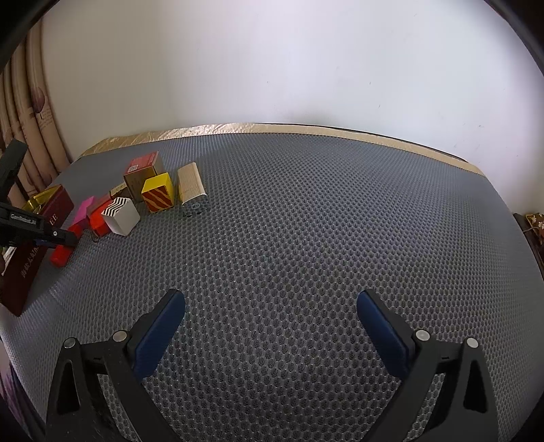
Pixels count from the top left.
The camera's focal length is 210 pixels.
- What depth would a depth sensor at the camera report for the surface at (327, 301)?
- 16 centimeters
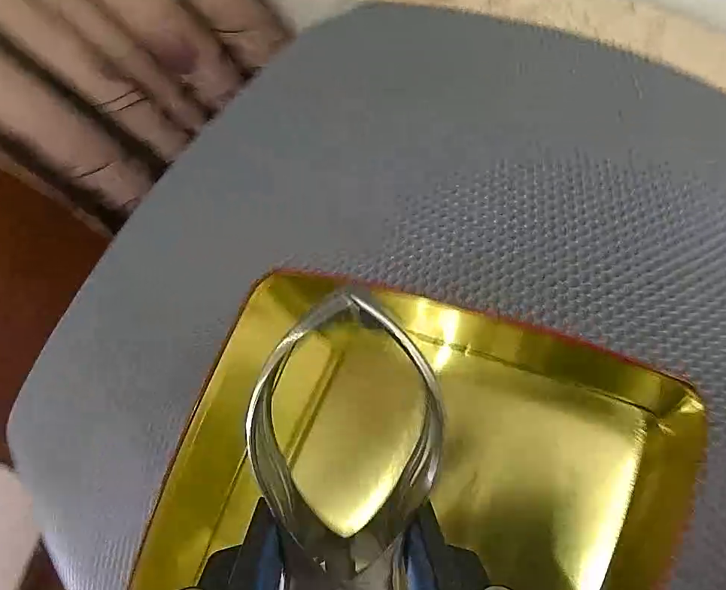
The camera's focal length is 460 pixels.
- What depth would a depth sensor at the camera report for the surface at (523, 241)?
- 18 centimeters
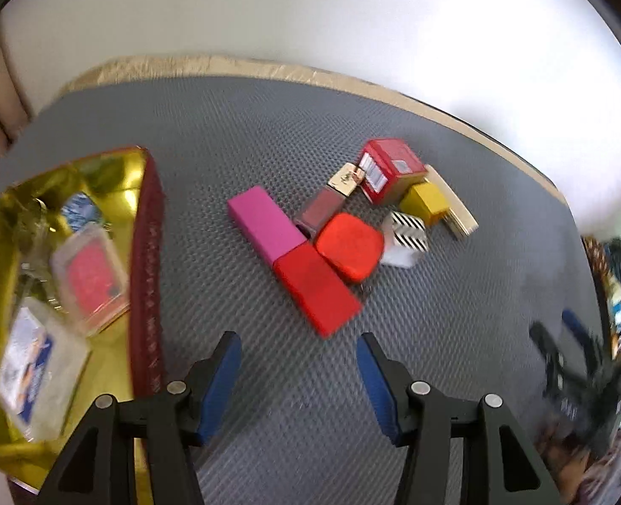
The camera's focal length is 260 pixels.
- What depth would a depth sensor at the camera report for the surface at (400, 215)?
- 20 centimeters
